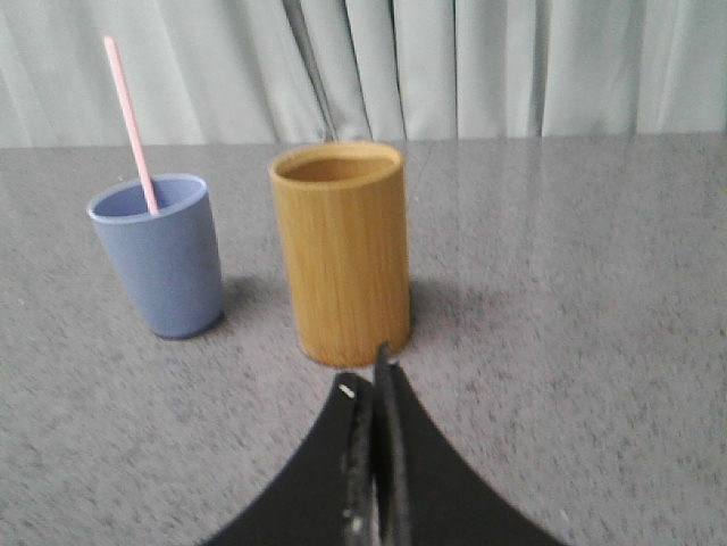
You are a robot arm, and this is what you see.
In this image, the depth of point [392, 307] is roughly 35.8 cm.
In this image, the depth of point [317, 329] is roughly 35.8 cm.
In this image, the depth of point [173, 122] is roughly 86.2 cm.
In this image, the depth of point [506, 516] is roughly 6.6 cm.
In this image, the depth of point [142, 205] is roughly 42.1 cm.
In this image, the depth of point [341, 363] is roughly 36.6 cm.
